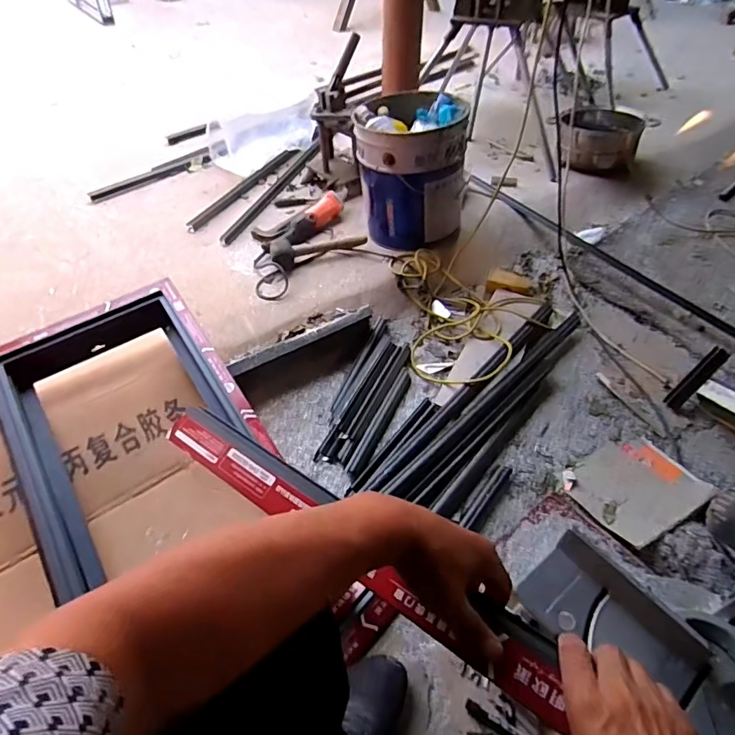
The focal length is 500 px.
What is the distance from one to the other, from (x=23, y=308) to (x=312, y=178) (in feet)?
3.113

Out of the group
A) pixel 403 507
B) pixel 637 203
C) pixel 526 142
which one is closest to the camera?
pixel 403 507

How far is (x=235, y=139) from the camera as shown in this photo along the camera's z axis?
174.6cm

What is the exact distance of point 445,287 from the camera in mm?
1310

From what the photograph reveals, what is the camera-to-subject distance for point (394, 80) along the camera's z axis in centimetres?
132.4

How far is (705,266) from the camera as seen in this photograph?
1423 millimetres

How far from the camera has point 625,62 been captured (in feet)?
7.167

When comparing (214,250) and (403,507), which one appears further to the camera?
(214,250)

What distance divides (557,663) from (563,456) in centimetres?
67.2

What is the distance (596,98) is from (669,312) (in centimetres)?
129.0

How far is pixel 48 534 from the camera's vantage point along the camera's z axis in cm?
80.0

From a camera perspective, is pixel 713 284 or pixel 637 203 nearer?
pixel 713 284

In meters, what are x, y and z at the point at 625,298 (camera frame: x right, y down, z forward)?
(0.685, -0.183, 1.330)

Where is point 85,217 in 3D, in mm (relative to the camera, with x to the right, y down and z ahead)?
(-879, -467, 1567)

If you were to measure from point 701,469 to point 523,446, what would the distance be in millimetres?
365

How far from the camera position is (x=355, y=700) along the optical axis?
69.3cm

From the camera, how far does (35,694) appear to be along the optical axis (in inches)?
8.78

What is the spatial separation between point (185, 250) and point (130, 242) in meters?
0.181

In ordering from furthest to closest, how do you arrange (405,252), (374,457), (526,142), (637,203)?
(526,142) > (637,203) > (405,252) > (374,457)

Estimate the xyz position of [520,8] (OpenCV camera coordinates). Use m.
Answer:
(0.478, -1.123, 1.571)

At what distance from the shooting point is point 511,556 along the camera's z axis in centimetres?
87.3

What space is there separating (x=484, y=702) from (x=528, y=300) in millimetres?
915
